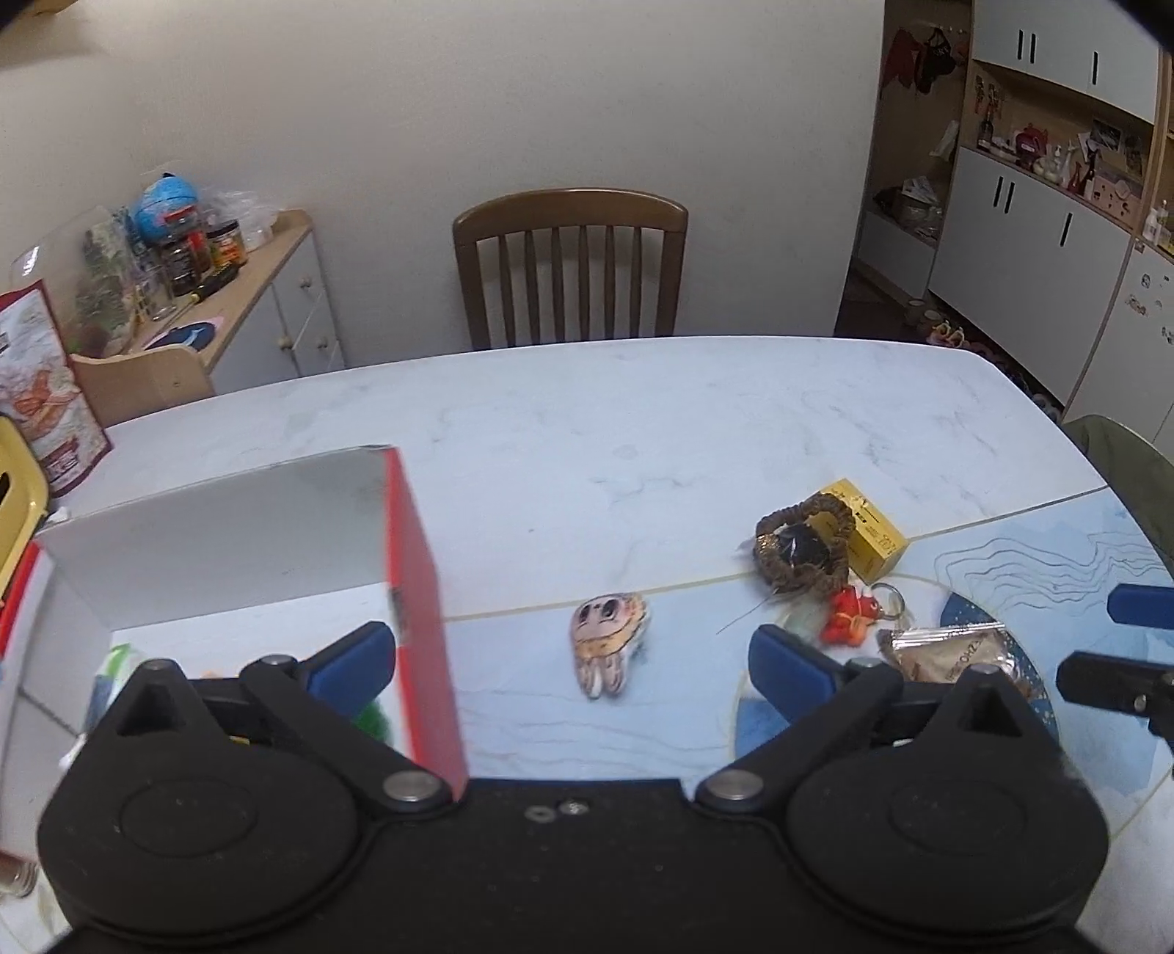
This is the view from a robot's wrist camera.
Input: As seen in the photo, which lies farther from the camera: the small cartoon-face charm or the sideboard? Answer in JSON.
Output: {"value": "sideboard"}
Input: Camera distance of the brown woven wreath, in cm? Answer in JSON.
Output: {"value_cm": 31.8}
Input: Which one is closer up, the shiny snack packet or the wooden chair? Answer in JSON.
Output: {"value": "shiny snack packet"}
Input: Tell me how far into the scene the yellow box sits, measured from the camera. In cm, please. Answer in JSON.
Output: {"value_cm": 32.8}
